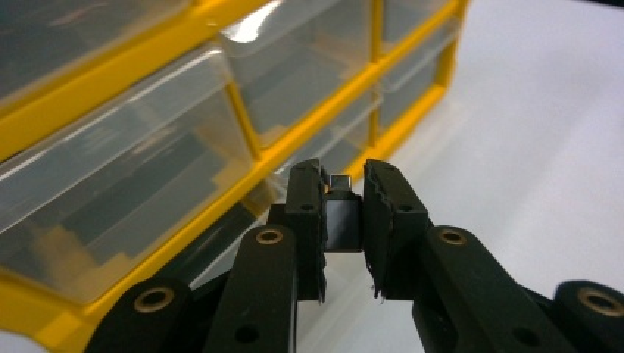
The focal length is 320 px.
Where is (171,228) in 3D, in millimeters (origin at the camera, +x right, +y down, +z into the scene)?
(-76, 28, 171)

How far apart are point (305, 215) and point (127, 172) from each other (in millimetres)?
99

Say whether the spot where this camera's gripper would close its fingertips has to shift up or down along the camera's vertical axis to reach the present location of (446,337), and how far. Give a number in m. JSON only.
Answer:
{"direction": "down", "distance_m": 0.024}

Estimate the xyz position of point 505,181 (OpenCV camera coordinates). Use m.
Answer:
(0.186, 0.005, 0.306)

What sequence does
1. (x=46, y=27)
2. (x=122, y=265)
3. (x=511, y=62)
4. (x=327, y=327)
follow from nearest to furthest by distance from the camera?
(x=46, y=27), (x=122, y=265), (x=327, y=327), (x=511, y=62)

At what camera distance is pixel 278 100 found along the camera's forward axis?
188 millimetres

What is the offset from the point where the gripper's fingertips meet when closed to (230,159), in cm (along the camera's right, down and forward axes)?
(-5.6, -1.7, 6.6)

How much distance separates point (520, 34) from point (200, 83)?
19.11 inches

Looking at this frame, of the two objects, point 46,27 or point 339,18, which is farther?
point 339,18

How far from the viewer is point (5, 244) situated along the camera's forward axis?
0.115 metres

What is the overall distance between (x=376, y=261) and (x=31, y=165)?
0.111m

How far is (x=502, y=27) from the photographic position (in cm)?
45.7

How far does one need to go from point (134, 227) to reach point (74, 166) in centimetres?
5.3

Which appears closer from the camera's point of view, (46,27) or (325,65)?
(46,27)

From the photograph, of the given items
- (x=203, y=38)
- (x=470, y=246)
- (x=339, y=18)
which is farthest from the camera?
(x=339, y=18)

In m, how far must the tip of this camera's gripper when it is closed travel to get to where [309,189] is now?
0.027

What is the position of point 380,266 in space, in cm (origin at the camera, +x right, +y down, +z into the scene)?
(1.7, 2.3, 8.1)

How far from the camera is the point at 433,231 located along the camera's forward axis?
0.240ft

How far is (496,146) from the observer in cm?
33.2

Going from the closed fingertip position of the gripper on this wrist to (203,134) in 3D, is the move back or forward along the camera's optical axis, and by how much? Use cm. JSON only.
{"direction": "forward", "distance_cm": 4.4}

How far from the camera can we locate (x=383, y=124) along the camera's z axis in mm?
310

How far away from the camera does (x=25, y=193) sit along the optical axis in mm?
103

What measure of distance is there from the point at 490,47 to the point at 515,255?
0.304 metres

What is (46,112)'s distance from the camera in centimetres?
10.1

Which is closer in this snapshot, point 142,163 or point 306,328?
point 142,163

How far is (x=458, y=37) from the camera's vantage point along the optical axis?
12.30 inches

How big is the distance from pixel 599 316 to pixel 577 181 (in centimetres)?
31.5
